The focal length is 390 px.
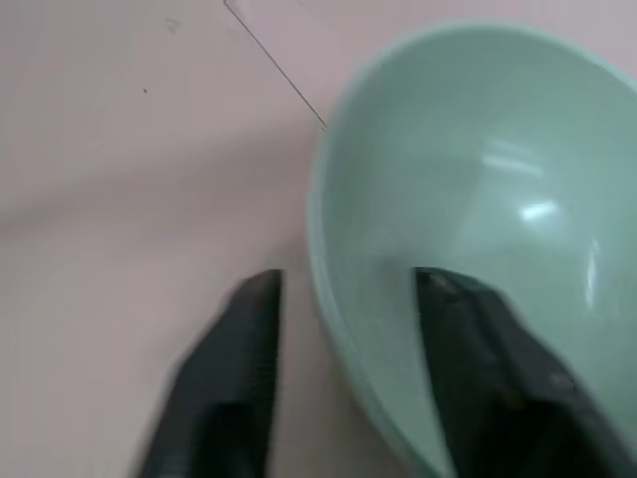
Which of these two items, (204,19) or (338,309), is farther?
(204,19)

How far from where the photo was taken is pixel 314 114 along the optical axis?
163 mm

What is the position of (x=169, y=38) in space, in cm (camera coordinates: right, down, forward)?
(-5.7, -8.0, 15.6)

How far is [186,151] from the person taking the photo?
0.14m

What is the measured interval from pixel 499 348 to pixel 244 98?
0.13 m

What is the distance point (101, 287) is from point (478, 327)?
4.13 inches

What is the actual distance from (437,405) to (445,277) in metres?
0.03

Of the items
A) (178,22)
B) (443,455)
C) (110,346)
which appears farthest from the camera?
(178,22)

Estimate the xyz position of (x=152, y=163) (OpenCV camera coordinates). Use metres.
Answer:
(-0.056, -0.026, 0.135)

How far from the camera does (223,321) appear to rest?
0.07m

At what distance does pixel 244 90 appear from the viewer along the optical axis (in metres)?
0.16

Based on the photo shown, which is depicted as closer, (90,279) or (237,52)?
(90,279)

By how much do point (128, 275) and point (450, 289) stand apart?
0.09 m

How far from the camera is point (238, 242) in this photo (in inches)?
5.17

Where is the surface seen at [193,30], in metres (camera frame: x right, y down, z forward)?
(-0.049, -0.085, 0.160)

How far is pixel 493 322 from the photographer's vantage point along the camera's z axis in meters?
0.07

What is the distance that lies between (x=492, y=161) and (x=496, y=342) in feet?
0.29

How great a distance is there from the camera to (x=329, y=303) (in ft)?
0.27

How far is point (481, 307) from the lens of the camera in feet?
0.23

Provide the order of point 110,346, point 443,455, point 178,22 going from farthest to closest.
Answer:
point 178,22 → point 110,346 → point 443,455

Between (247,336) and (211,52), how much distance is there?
13.4cm

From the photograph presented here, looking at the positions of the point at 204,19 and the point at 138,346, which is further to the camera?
the point at 204,19

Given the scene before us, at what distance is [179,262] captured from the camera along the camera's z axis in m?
0.13
